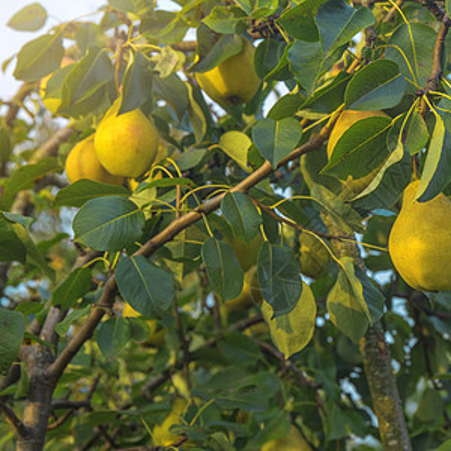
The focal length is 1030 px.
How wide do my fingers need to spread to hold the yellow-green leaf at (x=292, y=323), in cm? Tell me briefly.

roughly 5.3 cm

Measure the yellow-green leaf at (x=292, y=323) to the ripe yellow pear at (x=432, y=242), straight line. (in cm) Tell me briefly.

Close to 17.3 cm.

